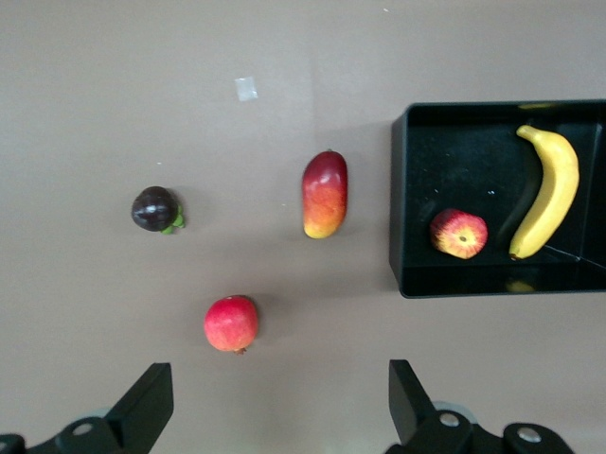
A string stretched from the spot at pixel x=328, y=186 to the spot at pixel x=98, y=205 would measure 34.0cm.
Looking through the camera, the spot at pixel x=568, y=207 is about 51.2cm away.
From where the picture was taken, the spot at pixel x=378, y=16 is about 48.9cm away.
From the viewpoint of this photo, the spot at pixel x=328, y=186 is 48.1cm away.
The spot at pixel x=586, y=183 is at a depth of 54.6cm.
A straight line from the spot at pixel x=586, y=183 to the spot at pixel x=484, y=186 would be 15.6cm long.
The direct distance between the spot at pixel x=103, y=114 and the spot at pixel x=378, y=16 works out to 40.1cm.
